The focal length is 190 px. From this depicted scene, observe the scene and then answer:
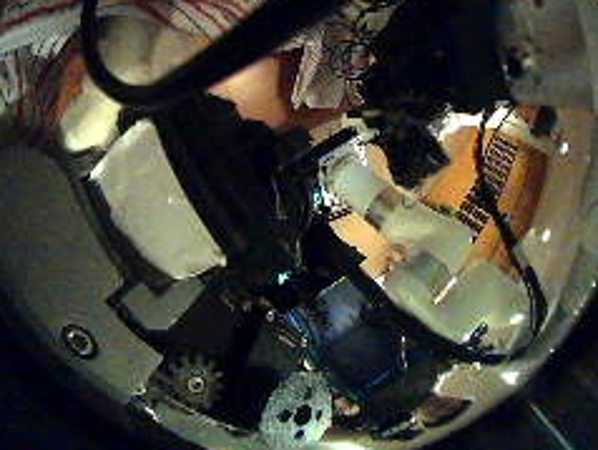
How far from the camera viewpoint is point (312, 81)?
0.595ft

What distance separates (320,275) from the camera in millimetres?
469

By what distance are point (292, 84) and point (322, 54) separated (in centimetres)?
5.4

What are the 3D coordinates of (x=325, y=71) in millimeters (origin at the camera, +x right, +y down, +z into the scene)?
(36, -182, 179)

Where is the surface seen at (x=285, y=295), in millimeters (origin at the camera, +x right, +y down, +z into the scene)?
(-30, 168, 472)

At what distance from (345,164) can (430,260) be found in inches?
10.17

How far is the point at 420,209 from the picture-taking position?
12.76 inches

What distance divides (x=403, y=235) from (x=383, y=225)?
42 millimetres

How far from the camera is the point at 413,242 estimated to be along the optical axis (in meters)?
0.328

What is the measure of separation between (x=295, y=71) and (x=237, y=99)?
7.9 centimetres

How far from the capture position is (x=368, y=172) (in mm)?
393

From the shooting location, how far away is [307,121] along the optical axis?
235 millimetres

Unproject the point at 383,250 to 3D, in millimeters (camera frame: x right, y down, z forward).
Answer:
(1987, 727, 4698)

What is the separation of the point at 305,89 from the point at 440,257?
1.062 feet

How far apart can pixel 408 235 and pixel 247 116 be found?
324 millimetres

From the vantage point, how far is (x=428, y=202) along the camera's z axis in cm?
417.8

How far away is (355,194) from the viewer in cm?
39.3

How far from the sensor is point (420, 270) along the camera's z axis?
283mm
